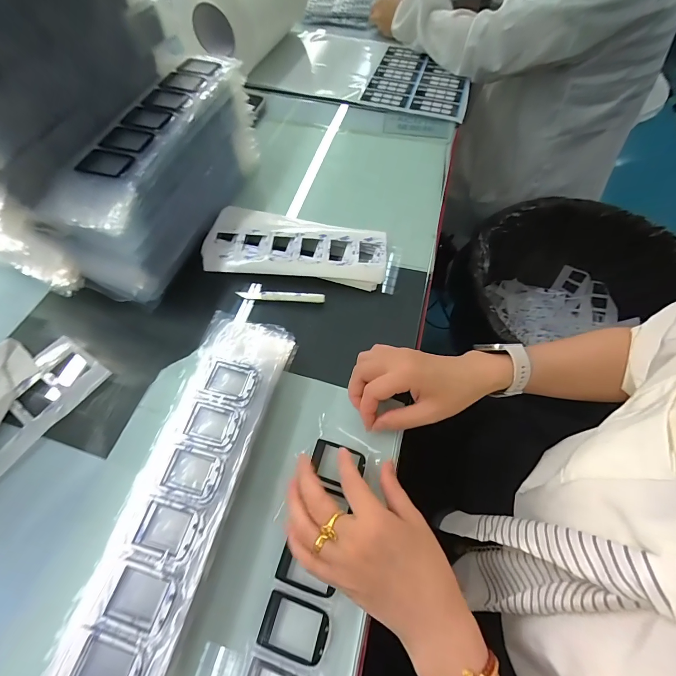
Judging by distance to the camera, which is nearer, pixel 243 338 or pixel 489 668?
pixel 489 668

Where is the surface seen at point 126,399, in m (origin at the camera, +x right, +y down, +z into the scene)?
(-0.343, 0.098, 0.544)

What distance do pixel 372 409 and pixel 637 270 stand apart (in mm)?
909

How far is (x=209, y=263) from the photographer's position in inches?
16.62

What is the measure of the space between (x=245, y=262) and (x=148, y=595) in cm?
32.9

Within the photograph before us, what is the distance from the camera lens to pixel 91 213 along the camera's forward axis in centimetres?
31.3

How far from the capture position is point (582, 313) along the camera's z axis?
3.146 feet

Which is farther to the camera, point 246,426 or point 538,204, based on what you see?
point 538,204

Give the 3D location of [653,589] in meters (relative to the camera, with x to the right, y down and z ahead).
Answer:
(0.164, 0.131, 0.185)

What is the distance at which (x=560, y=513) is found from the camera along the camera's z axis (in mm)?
261

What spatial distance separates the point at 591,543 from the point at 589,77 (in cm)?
91.9

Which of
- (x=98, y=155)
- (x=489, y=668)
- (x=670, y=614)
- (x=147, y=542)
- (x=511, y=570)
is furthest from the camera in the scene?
(x=98, y=155)

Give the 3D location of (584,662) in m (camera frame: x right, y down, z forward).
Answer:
(0.143, 0.189, 0.208)

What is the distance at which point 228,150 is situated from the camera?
1.534 ft

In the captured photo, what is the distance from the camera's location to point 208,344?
0.34 meters

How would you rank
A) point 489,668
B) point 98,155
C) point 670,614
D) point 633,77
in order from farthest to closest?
point 633,77, point 98,155, point 489,668, point 670,614

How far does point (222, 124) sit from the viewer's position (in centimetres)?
43.9

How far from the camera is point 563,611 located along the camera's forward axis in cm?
23.2

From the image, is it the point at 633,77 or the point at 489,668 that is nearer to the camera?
the point at 489,668

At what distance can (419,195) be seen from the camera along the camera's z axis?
2.157ft

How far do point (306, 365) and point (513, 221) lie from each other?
2.267 ft

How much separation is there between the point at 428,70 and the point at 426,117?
191 mm

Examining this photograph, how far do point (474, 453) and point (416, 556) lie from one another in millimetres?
322
